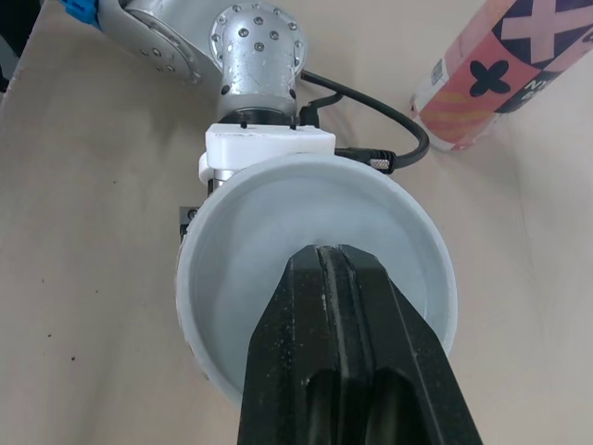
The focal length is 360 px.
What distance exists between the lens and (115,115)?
0.239 meters

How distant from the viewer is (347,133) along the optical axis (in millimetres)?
272

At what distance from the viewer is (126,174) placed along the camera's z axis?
227mm

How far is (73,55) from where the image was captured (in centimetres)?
24.8

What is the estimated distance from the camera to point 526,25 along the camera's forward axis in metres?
0.190

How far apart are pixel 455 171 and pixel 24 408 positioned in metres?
0.307

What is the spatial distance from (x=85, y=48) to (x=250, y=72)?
0.146 metres

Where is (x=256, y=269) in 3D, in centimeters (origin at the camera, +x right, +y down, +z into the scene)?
(-1.2, 1.3, 10.1)

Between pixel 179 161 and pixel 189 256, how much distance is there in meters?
0.167

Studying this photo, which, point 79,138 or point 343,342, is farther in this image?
point 79,138

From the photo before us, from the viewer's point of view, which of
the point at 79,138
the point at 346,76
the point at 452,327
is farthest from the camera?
the point at 346,76

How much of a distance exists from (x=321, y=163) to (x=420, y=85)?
230 mm

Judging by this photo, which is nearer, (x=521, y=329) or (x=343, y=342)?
(x=343, y=342)

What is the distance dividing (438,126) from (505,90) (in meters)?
0.055

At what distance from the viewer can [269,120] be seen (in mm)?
186

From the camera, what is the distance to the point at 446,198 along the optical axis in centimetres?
27.2

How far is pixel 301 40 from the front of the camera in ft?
0.669

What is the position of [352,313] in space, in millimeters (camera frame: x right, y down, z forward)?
(10, 16, 66)

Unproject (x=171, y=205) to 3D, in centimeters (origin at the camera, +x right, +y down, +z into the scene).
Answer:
(-7.9, -1.1, 22.7)

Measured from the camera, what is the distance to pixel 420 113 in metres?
0.278

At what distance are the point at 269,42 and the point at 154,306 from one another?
0.517 feet

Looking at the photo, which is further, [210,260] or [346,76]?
[346,76]

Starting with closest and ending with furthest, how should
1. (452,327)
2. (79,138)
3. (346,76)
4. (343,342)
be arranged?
(343,342) → (452,327) → (79,138) → (346,76)
